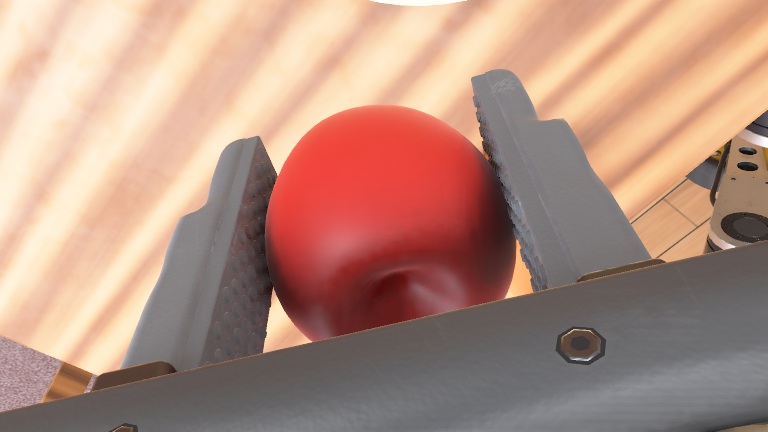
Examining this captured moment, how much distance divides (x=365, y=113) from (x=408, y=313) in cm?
4.2

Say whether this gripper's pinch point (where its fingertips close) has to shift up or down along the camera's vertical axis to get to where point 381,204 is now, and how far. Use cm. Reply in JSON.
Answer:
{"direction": "down", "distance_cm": 1.7}

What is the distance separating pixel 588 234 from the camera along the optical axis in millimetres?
88

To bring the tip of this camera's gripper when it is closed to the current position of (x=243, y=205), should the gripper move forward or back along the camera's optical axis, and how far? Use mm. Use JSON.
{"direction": "back", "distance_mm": 26}

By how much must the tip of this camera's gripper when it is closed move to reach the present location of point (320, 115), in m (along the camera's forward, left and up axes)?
(0.214, 0.036, 0.042)

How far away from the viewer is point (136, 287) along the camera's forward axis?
1.454 feet

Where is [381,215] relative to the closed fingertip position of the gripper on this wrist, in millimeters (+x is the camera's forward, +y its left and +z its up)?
(-47, -2, -19)

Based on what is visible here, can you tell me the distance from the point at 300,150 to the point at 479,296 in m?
0.047

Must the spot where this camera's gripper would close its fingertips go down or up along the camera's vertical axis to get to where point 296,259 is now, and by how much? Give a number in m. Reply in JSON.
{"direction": "down", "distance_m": 0.028}

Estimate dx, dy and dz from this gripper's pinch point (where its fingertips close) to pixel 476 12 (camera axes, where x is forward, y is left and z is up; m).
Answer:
(0.180, -0.054, 0.094)

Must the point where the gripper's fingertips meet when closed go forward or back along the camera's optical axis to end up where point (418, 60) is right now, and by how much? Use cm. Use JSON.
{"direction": "forward", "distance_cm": 19.5}

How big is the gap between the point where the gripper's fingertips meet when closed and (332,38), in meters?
0.205

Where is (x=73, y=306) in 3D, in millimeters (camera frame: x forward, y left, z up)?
(453, 236, -69)

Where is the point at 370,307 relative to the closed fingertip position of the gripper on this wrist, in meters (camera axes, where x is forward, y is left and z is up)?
(-0.033, 0.000, -0.038)

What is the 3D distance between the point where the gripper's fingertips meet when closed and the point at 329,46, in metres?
0.206

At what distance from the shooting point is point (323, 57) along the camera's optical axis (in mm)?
344

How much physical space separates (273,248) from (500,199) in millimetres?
46

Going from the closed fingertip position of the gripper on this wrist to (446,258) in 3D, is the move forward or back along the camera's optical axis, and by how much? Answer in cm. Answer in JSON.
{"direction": "back", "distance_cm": 4.4}

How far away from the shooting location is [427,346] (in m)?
0.064

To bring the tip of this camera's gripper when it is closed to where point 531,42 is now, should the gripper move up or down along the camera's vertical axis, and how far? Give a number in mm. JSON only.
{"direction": "up", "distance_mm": 80}
